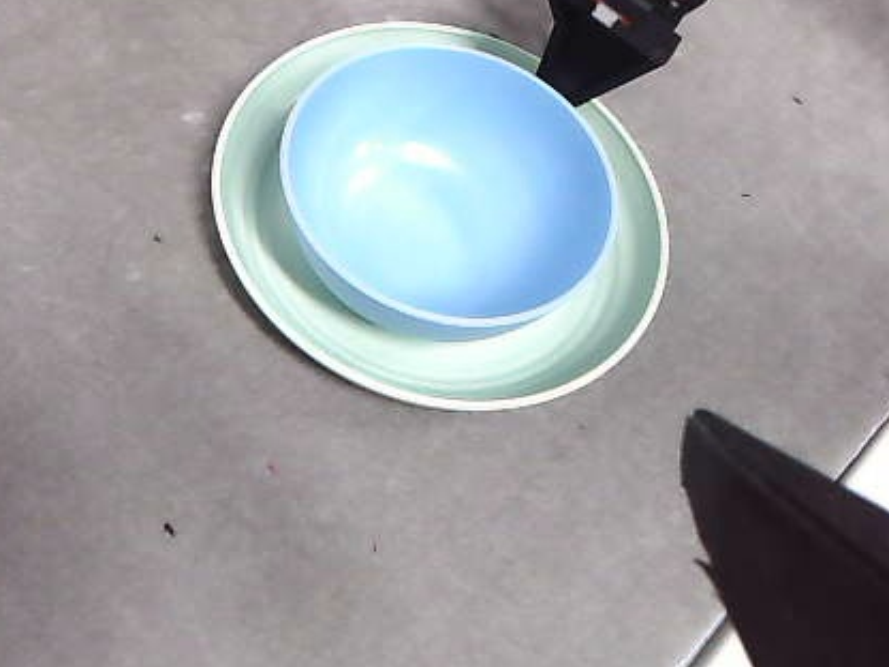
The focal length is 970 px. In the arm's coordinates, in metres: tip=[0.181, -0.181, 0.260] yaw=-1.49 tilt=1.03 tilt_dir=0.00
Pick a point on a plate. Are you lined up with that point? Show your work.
Plate: at (272, 276)
Going straight down, the gripper lands: below the image
Gap right in the image: about 0.002 m
Gap up in the image: about 0.173 m
Image right, in the arm's axes = (cos(yaw), sin(yaw)) = (cos(-1.49), sin(-1.49)) = (0.081, -0.997)
Image up, in the arm's axes = (-sin(yaw), cos(yaw)) = (0.997, 0.081)
Move = gap right * image right + gap up * image up = 0.002 * (0.081, -0.997) + 0.173 * (0.997, 0.081) = (0.173, 0.012) m
New position = tip + move = (0.181, -0.181) + (0.173, 0.012) = (0.354, -0.169) m
Length of the move = sqrt(0.173^2 + 0.012^2) = 0.173 m
Lined up (within 0.02 m)? 0.173 >= 0.02, so no
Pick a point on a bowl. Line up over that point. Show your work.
Bowl: at (454, 176)
Going straight down, the gripper lands: below the image
Gap right in the image: about 0.086 m
Gap up in the image: about 0.240 m
Image right, in the arm's axes = (cos(yaw), sin(yaw)) = (cos(-1.49), sin(-1.49)) = (0.081, -0.997)
Image up, in the arm's axes = (-sin(yaw), cos(yaw)) = (0.997, 0.081)
Move = gap right * image right + gap up * image up = 0.086 * (0.081, -0.997) + 0.240 * (0.997, 0.081) = (0.246, -0.066) m
New position = tip + move = (0.181, -0.181) + (0.246, -0.066) = (0.427, -0.247) m
Length of the move = sqrt(0.246^2 + (-0.066)^2) = 0.255 m
Lined up before the move (within 0.02 m)? 0.255 >= 0.02, so no
